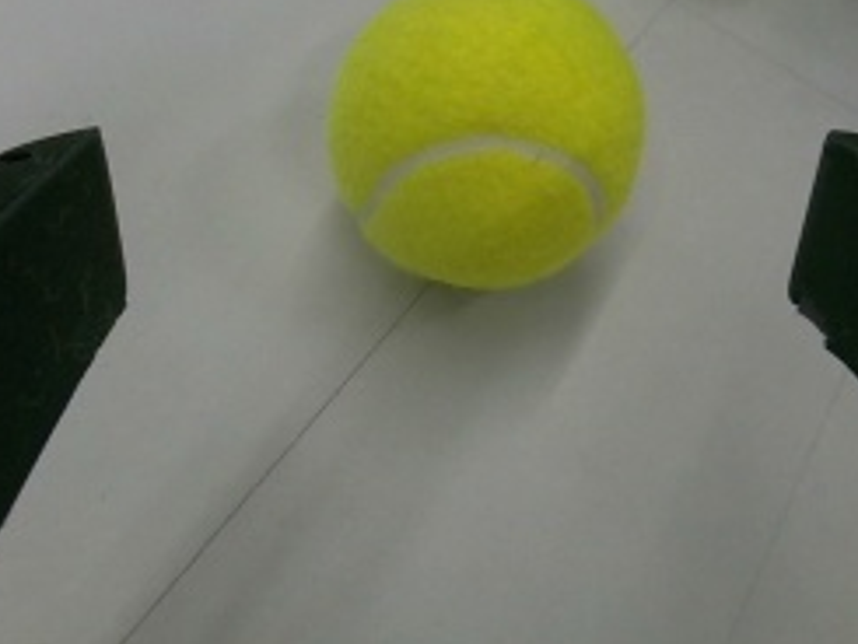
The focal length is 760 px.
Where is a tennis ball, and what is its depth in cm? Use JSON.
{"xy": [485, 120], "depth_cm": 13.2}
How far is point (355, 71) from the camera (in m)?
0.146
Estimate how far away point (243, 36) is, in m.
0.211
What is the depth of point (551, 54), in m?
0.135
